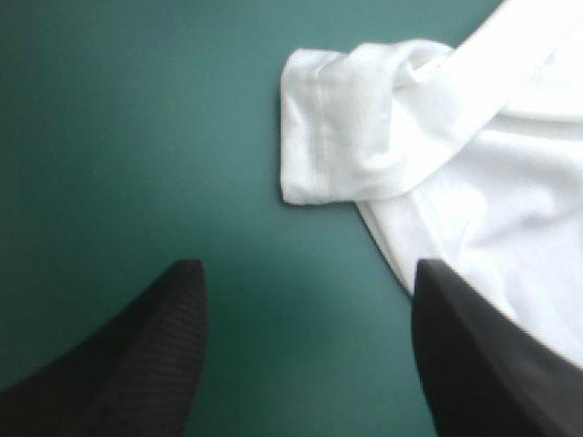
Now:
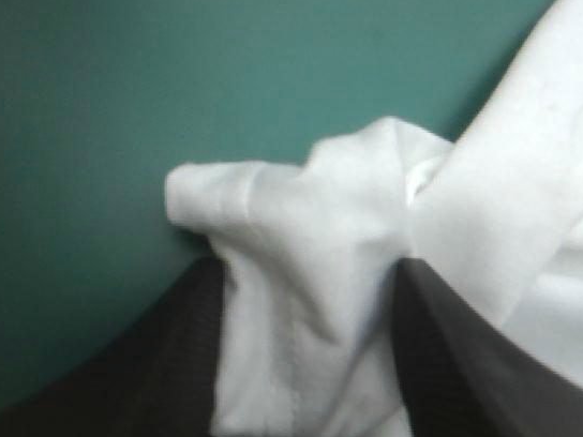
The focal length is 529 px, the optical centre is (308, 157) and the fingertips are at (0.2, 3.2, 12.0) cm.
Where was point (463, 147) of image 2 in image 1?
[456, 53]
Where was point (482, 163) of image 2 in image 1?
[457, 64]
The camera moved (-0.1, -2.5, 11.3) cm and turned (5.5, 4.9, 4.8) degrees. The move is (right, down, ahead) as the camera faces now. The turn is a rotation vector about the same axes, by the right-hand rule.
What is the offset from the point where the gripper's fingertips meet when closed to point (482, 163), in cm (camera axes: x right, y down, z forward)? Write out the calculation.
Match in image 1: (457, 64)
Lens distortion: small
Corrected for the turn = (457, 64) rotated by (-5.5, -4.9, -4.8) degrees = (402, 107)
Parallax in x = 402 - 482 = -80 px
Pixels from centre = 402 - 308 = 94 px
Depth = (focal length * move right - pixels from centre * move ahead) / parallax = (529 * (-0.1) - 94 * 11.3) / (-80) = (-52.9 - 1062.2) / (-80) = -1115.1 / (-80) = 13.9 cm
Right of the camera = (x - centre x) * depth / focal length = (482 - 308) * 13.9 / 529 = 4.6 cm
Down from the camera = (y - centre y) * depth / focal length = (163 - 157) * 13.9 / 529 = 0.2 cm
Offset = (right, down, depth) - fingertips = (4.6, 0.2, 13.9) - (0.2, 3.2, 12.0) = (4.4, -3.0, 1.9) cm
Is that point where the fingertips would close? no
